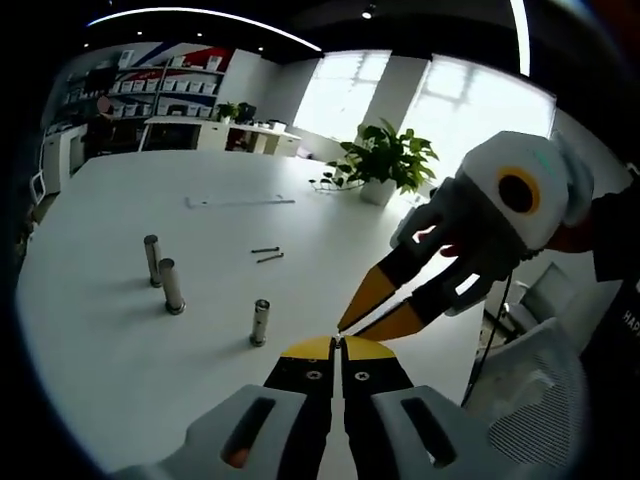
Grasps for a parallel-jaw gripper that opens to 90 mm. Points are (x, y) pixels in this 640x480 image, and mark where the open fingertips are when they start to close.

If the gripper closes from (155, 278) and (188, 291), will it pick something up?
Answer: Yes

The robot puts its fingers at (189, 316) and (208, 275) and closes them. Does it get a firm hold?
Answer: No

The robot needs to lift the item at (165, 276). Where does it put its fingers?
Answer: [[153, 289], [188, 283]]

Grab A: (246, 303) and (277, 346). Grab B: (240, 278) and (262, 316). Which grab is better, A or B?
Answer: A

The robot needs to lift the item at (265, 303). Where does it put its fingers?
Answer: [[246, 335], [273, 314]]

